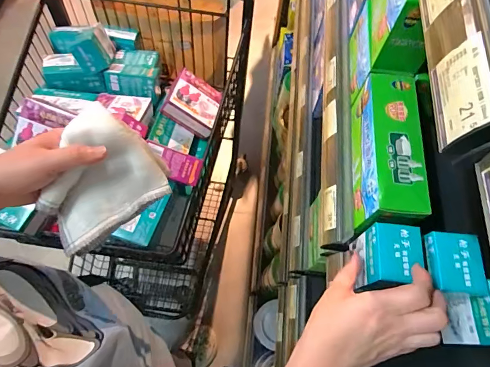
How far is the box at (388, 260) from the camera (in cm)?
37.5
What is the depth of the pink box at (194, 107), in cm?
73.4
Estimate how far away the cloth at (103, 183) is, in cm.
35.6
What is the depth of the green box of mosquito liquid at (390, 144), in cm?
43.2
